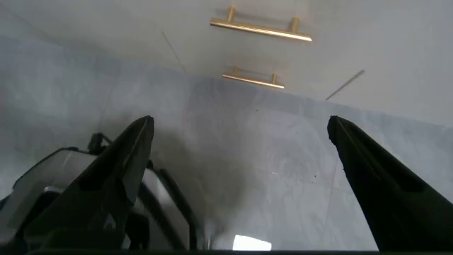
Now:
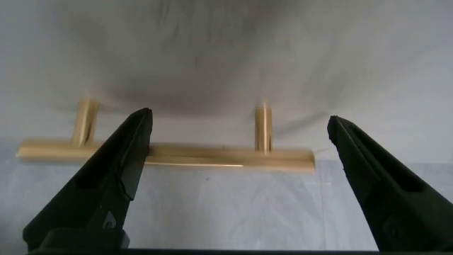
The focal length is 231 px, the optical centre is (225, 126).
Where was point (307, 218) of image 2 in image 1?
[324, 152]
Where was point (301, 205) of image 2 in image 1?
[322, 142]
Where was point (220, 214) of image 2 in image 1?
[261, 136]
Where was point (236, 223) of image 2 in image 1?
[272, 144]
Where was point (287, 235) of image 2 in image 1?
[307, 160]
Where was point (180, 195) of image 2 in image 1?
[237, 118]
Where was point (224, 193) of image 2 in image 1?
[267, 123]
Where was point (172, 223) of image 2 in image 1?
[229, 135]
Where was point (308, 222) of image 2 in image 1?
[325, 155]
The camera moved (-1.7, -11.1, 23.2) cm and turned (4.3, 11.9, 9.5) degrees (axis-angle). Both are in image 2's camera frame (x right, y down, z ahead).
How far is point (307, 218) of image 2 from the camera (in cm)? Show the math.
In image 1: (324, 152)
Lens distortion: small
With the camera's turn undone = (324, 152) rotated by (-4.3, -11.9, -9.5) degrees = (276, 155)
Shift in y = 155 - 218 = -63 px
Pixels from centre = 155 - 126 = 29 px
Depth = (focal length * move down - pixels from centre * move ahead) / shift = (231 * (-11.1) - 29 * 23.2) / (-63) = (-2564.1 - 672.8) / (-63) = -3236.9 / (-63) = 51.4 cm
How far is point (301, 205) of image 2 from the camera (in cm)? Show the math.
In image 1: (322, 142)
Lens distortion: small
With the camera's turn undone = (322, 142) rotated by (-4.3, -11.9, -9.5) degrees = (273, 146)
Shift in y = 146 - 205 = -59 px
Pixels from centre = 146 - 126 = 20 px
Depth = (focal length * move down - pixels from centre * move ahead) / shift = (231 * (-11.1) - 20 * 23.2) / (-59) = (-2564.1 - 464) / (-59) = -3028.1 / (-59) = 51.3 cm
